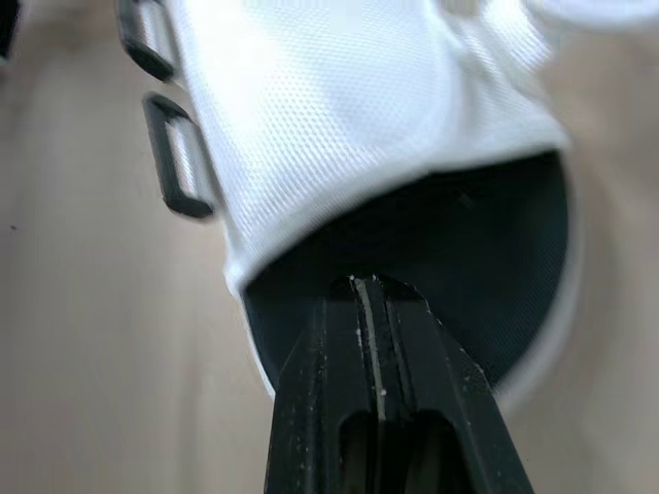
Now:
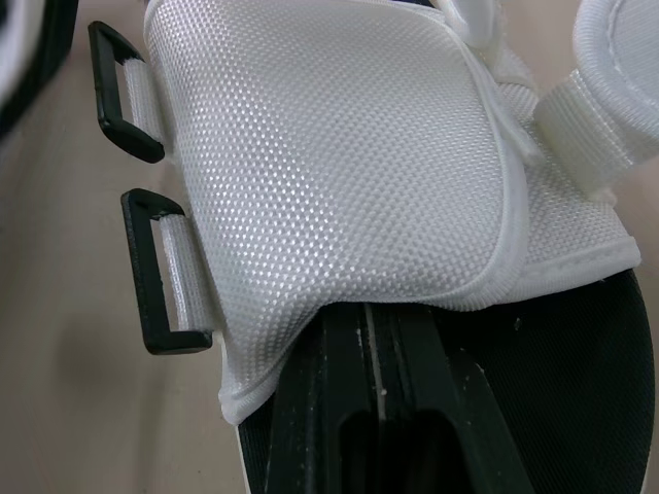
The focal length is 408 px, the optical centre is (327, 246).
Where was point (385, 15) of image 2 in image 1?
out of view
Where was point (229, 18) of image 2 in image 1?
out of view
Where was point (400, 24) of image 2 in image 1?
out of view
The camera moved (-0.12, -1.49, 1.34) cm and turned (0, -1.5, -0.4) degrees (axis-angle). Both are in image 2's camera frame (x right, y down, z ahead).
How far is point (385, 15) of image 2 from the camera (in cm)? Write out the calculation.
In image 1: out of view, so can't triangulate
Depth ≈ 9.9 cm
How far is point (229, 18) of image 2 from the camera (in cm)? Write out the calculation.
In image 1: out of view, so can't triangulate
Depth ≈ 9.1 cm
